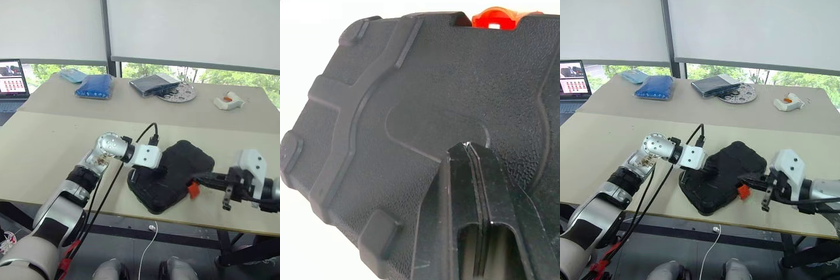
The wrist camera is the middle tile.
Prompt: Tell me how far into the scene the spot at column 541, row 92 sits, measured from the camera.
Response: 100 mm.

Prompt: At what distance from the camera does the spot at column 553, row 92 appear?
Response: 97 mm.

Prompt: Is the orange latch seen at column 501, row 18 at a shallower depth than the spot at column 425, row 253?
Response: Nope.

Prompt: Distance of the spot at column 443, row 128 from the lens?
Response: 120 mm.

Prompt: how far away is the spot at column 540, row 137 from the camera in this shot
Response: 94 mm.

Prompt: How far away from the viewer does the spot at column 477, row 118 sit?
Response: 112 mm.

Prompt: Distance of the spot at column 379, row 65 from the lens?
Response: 166 mm.

